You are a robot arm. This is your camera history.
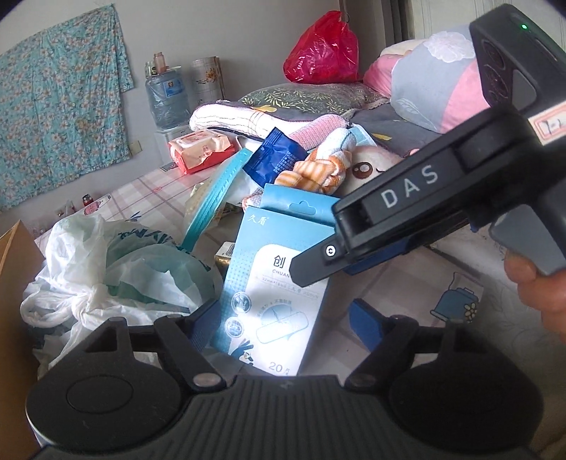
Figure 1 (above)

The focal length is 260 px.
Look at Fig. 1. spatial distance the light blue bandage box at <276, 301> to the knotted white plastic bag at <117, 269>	12.0 cm
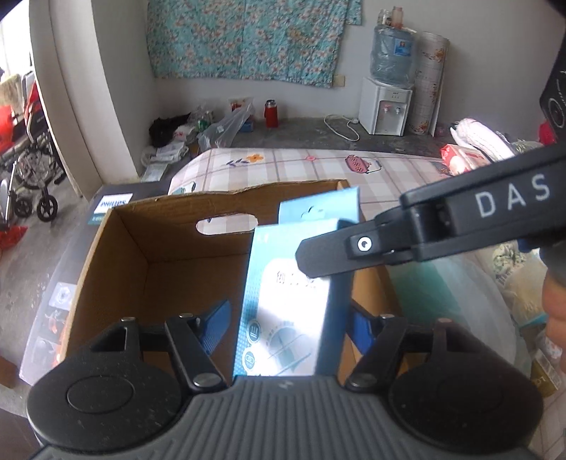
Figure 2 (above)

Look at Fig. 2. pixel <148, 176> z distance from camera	131.7 cm
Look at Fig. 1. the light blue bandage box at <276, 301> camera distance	17.2 cm
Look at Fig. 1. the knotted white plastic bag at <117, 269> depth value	16.8 cm
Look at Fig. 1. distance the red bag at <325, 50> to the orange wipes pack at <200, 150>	49.2 cm
